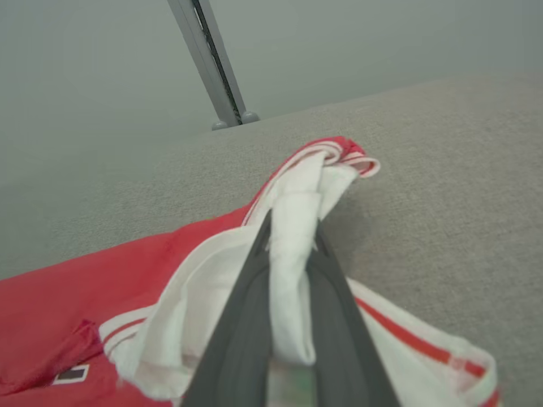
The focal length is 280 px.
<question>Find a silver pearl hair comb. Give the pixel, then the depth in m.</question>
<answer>I can't answer that: there isn't a silver pearl hair comb in the photo.</answer>
